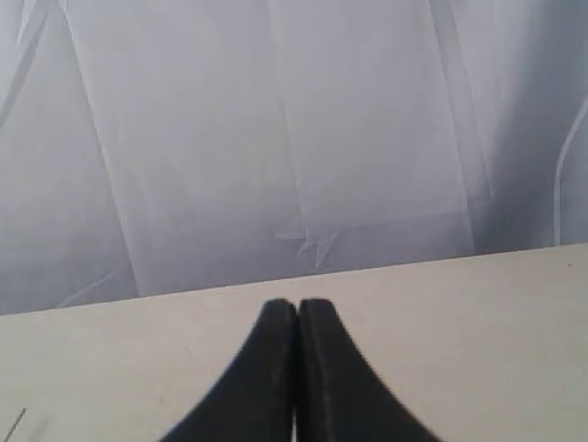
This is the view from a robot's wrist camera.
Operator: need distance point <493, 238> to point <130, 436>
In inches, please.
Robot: ~20 inches
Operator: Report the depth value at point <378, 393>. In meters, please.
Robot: ~0.08 meters
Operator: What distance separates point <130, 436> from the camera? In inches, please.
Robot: ~19 inches
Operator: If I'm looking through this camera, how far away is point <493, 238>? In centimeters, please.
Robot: ~80 centimeters
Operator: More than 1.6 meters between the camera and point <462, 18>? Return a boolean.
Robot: False
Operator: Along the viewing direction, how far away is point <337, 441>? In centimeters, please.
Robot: ~7 centimeters
